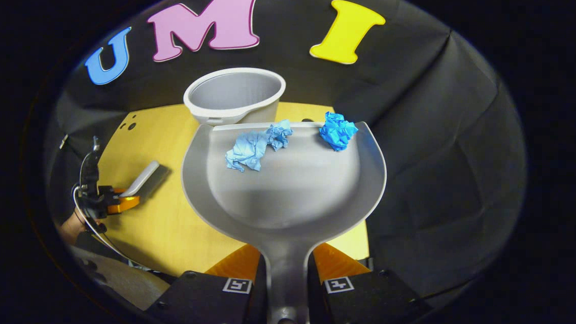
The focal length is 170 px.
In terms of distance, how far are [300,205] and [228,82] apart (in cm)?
40.9

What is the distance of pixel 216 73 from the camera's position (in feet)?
1.131

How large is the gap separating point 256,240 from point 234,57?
0.538m

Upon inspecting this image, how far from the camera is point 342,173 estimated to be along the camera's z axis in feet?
0.571

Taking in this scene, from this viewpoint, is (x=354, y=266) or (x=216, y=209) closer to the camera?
(x=354, y=266)

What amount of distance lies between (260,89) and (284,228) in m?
0.405

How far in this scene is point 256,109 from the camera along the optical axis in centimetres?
25.5

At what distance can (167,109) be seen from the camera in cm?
53.2

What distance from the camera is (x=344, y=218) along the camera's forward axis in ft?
0.442

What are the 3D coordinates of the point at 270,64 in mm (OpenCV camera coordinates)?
(-53, -353, 427)

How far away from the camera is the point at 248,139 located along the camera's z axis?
178 millimetres

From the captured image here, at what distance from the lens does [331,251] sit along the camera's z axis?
0.346 ft

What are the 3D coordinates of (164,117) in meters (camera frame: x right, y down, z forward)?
(-0.512, -0.221, 0.509)

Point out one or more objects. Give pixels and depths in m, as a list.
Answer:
- open white ribbed bin (234, 95): 0.421 m
- grey plastic dustpan (286, 184): 0.170 m

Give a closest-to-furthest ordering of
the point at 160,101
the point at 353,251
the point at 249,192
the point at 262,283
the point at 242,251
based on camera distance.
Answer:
1. the point at 262,283
2. the point at 242,251
3. the point at 249,192
4. the point at 353,251
5. the point at 160,101

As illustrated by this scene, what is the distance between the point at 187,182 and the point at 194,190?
11 millimetres

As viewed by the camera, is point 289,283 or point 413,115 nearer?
point 289,283

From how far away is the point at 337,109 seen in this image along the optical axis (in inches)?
25.31
